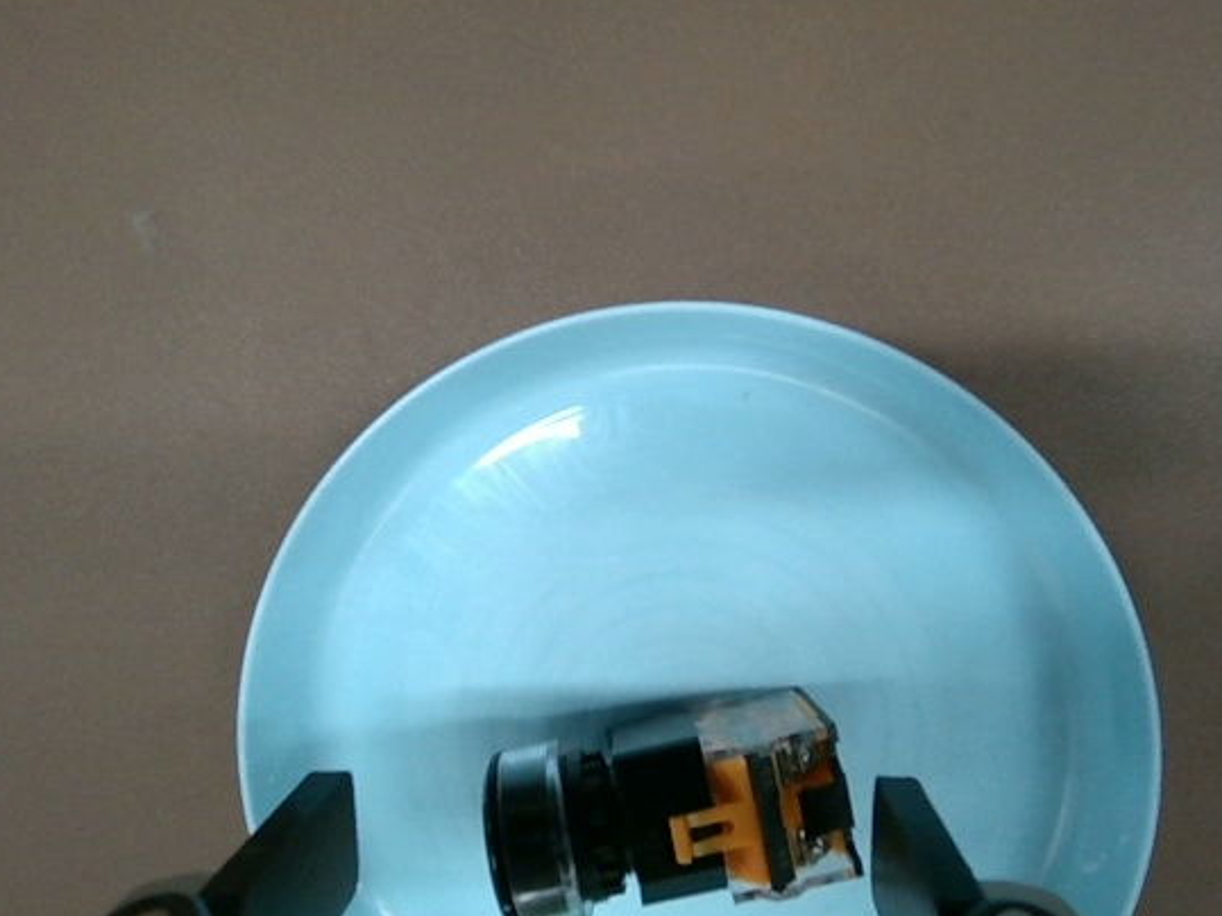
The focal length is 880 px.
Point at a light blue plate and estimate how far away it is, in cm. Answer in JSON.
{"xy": [640, 504], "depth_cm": 18.0}
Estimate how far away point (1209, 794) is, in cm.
18.7
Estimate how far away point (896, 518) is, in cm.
17.6
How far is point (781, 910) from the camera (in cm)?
18.8
